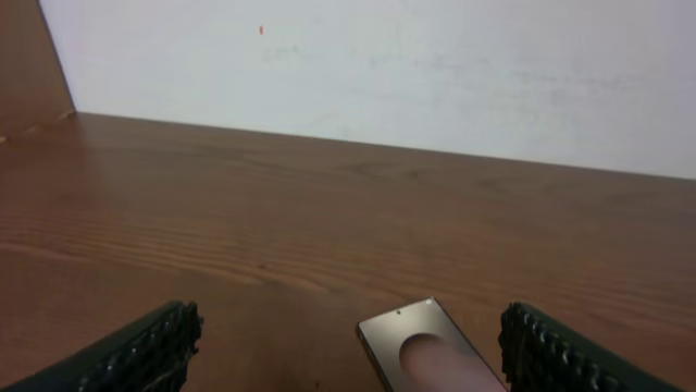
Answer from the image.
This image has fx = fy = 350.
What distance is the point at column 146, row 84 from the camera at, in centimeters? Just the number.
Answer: 59.6
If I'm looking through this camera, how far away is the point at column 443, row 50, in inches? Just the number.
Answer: 20.9
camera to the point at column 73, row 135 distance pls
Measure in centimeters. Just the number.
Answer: 55.1
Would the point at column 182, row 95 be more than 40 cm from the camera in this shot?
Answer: Yes.
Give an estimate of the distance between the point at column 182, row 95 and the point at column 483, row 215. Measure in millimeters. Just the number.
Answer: 520
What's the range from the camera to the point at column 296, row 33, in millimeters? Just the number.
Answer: 534
